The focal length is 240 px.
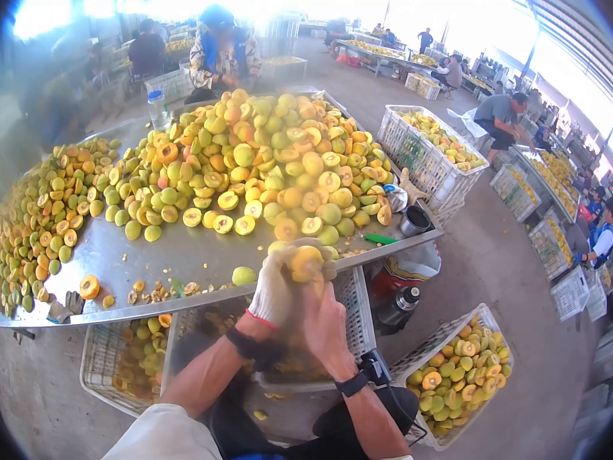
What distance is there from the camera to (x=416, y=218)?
31.71 inches

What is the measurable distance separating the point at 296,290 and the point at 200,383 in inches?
8.89

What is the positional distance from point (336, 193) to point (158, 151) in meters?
0.638

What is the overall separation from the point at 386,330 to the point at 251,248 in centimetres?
69.1

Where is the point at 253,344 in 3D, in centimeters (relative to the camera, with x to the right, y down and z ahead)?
(-8.1, 17.6, 32.6)

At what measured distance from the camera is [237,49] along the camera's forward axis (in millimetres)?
1126

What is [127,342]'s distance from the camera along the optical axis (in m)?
0.664

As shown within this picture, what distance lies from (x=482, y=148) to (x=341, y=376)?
3.446m

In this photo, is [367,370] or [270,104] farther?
[270,104]

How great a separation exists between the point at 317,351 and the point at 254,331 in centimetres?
10.1

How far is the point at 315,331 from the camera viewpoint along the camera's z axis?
33.1cm

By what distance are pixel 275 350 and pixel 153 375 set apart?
0.650 m

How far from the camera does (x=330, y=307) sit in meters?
0.351

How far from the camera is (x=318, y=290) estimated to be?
14.31 inches

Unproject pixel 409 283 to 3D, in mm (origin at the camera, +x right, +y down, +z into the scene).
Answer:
(445, 229, 932)

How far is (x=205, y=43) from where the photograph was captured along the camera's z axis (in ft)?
3.332

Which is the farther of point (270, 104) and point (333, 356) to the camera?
point (270, 104)

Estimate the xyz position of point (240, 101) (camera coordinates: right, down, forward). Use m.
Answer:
(-0.232, -0.457, 0.720)

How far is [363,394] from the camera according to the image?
0.991 ft

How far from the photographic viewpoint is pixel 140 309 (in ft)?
1.413
